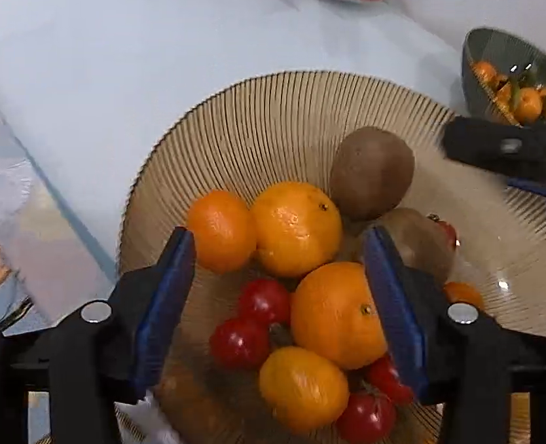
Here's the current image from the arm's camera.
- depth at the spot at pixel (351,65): 0.396 m
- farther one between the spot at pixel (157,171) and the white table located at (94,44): the white table located at (94,44)
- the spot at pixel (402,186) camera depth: 0.240 m
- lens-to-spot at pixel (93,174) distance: 0.248 m
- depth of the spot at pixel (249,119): 0.231 m
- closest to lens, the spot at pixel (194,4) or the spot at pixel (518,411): the spot at pixel (518,411)
